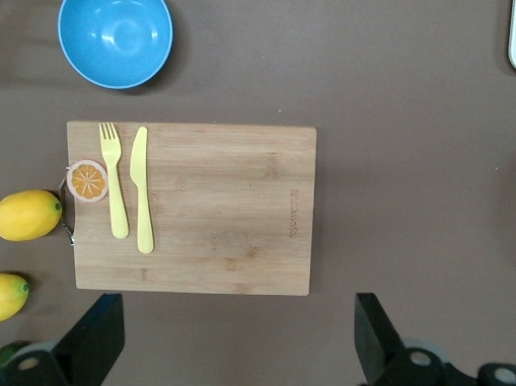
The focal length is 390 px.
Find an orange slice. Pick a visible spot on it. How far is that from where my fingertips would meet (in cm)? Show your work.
Where the fingertips would meet: at (240, 301), depth ≈ 16.4 cm
Orange slice: at (86, 178), depth ≈ 52.9 cm
Ahead = object depth − fingertip depth = 52.9 − 16.4 = 36.5 cm
Right of the fingertips ≈ -23.0 cm
Down from the fingertips ≈ -2.8 cm
Distance = √(ahead² + right² + down²) = √(36.5² + (-23.0)² + (-2.8)²) = 43.2 cm
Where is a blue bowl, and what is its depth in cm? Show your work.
Position in the image: (116, 32)
Edge pixels: (58, 29), (171, 29)
Size in pixels = 171 − 58 = 113 px
True size ≈ 13.3 cm
Depth = focal length × true size ÷ size in pixels = 390 × 13.3 ÷ 113 = 45.9 cm
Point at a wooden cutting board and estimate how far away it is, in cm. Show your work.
Position in the image: (231, 186)
Edge pixels: (75, 204), (312, 211)
Size in pixels = √((312 − 75)² + (211 − 204)²) = 237 px
True size ≈ 32.6 cm
Depth = focal length × true size ÷ size in pixels = 390 × 32.6 ÷ 237 = 53.6 cm
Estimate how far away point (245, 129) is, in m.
0.522
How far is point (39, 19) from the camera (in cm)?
51.3
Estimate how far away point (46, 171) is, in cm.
54.5
